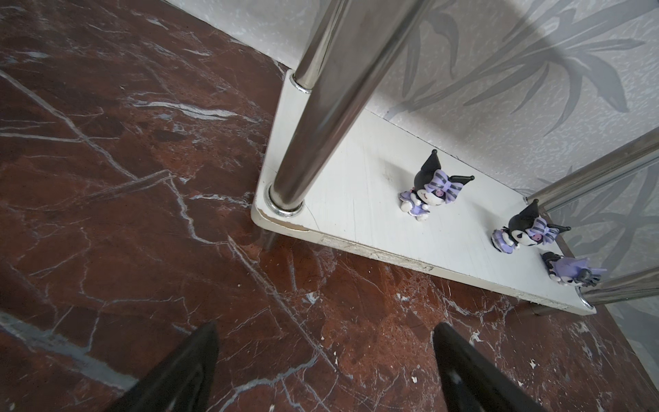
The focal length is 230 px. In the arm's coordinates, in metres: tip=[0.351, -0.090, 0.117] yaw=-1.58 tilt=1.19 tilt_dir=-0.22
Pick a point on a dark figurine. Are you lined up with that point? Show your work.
Dark figurine: at (436, 189)
Spot straight below the gripper: (257, 367)
Offset right in the picture ≈ 0.112 m
Offset up in the picture ≈ 0.120 m
Picture right, in the arm's axes = (cos(yaw), sin(yaw)) = (cos(-1.58), sin(-1.58)) = (-0.009, -1.000)
Picture up, in the arm's axes = (-sin(yaw), cos(yaw)) = (1.000, -0.009)
Move = offset right * picture right + offset up * picture up = 0.112 * (-0.009, -1.000) + 0.120 * (1.000, -0.009) = (0.119, -0.113) m
Goal = tip + move = (0.351, -0.090) + (0.119, -0.113) = (0.470, -0.203) m
Distance to move = sqrt(0.119^2 + (-0.113)^2) = 0.164 m
Lined up (within 0.02 m)? 0.164 >= 0.02, so no
